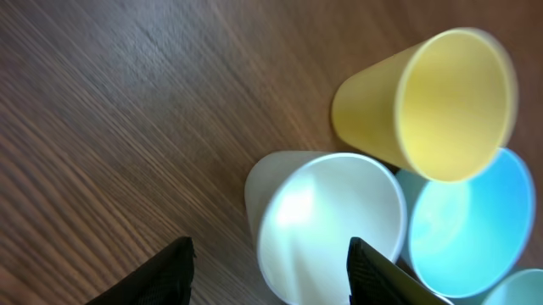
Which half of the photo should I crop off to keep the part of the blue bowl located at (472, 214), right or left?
left
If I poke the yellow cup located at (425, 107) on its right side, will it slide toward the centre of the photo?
yes
